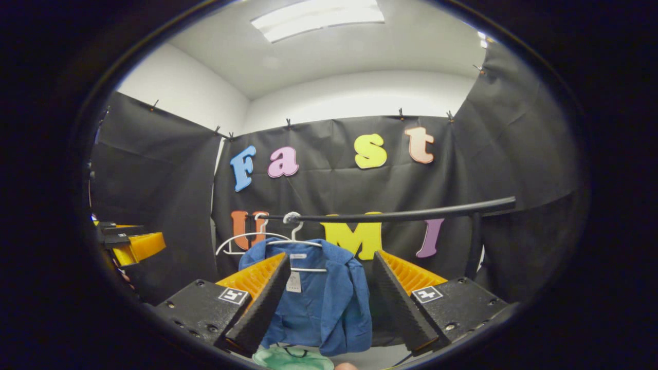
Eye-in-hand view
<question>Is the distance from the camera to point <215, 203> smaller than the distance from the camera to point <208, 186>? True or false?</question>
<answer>False.</answer>
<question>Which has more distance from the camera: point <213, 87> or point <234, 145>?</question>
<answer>I think point <213, 87>.</answer>
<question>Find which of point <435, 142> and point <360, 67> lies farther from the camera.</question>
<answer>Point <360, 67>, by depth.</answer>
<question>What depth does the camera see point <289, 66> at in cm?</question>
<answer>The depth is 165.7 cm.</answer>
